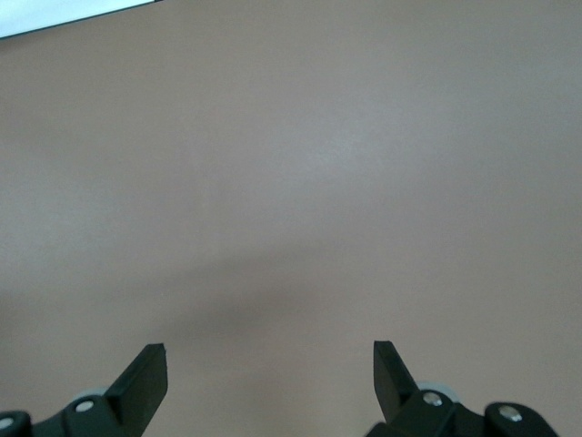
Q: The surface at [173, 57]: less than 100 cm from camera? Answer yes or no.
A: Yes.
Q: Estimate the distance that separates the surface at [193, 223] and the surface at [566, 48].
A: Around 71 cm.
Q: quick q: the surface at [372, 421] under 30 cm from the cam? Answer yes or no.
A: No.
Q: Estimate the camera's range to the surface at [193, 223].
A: Around 64 cm.
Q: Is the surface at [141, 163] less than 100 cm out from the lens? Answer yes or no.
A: Yes.
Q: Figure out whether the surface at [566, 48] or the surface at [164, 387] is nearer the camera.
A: The surface at [164, 387].
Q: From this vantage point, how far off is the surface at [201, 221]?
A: Around 64 cm.
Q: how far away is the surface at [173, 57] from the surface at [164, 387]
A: Around 60 cm.
